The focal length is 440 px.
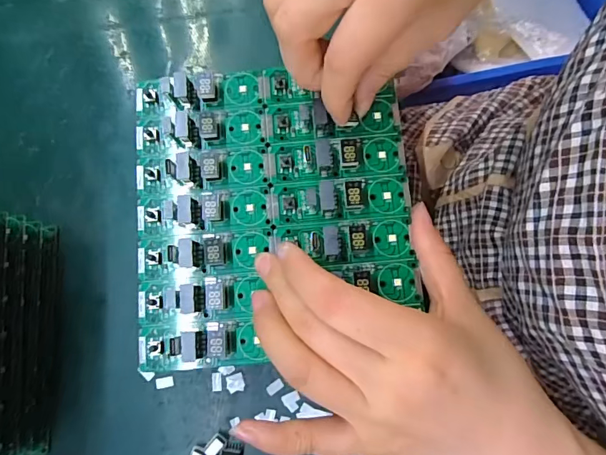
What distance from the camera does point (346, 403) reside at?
17.6 cm

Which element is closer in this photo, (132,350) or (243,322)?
(243,322)

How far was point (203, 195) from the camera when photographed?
8.88 inches

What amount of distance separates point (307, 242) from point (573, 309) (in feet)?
0.401

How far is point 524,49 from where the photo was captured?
90.5cm

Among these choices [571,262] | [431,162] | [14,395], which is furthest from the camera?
[431,162]

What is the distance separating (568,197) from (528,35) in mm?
868

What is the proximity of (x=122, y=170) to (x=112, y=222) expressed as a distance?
0.126 ft

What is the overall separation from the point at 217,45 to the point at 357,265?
215 millimetres

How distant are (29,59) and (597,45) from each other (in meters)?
0.372

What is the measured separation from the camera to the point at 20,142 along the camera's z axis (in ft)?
1.057

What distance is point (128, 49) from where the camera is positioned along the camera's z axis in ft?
1.099

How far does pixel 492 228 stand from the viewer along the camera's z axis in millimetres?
329

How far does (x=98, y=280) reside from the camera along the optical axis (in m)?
0.308

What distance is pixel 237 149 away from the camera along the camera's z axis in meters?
0.229

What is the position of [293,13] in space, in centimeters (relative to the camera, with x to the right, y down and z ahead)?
(-0.4, -8.6, 17.8)

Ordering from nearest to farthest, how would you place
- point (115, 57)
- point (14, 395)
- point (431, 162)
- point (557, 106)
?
point (557, 106) → point (14, 395) → point (115, 57) → point (431, 162)

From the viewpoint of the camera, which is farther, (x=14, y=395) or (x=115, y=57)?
(x=115, y=57)

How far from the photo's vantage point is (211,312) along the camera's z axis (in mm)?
216

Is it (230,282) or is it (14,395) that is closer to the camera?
(230,282)

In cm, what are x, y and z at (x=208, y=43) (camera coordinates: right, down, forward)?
(-7.1, -13.8, 33.3)

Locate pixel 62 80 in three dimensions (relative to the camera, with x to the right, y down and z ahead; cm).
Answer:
(-18.1, -11.0, 33.3)

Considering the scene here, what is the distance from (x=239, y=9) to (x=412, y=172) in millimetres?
196
